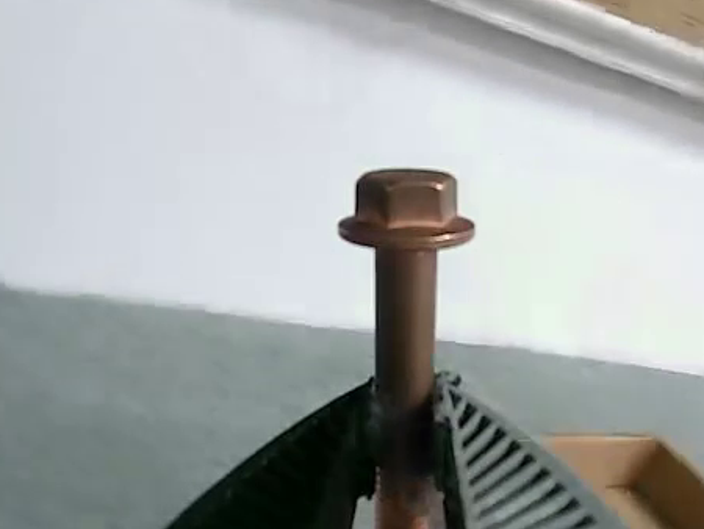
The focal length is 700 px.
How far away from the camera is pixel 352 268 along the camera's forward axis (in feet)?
1.678

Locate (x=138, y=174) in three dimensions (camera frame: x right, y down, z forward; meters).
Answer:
(-0.128, -0.054, 0.441)

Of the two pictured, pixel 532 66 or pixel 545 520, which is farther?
pixel 532 66

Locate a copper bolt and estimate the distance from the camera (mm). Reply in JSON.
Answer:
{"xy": [405, 288], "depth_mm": 109}

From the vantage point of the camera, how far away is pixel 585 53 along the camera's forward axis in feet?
1.561

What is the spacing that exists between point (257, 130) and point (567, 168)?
235mm

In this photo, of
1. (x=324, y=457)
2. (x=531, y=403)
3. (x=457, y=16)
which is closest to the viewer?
(x=324, y=457)

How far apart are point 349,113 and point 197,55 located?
3.86 inches

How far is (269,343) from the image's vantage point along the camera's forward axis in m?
0.480

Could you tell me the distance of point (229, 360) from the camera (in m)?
0.445

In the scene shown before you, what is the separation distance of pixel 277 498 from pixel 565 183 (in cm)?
47.6

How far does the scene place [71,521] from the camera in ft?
0.970

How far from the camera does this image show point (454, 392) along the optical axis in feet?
0.380

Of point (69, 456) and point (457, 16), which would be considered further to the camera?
point (457, 16)

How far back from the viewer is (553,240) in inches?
21.82

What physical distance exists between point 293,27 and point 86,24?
0.112 metres

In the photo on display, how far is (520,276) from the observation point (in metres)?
0.561

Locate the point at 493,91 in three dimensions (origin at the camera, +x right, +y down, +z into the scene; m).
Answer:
(0.097, -0.118, 0.485)
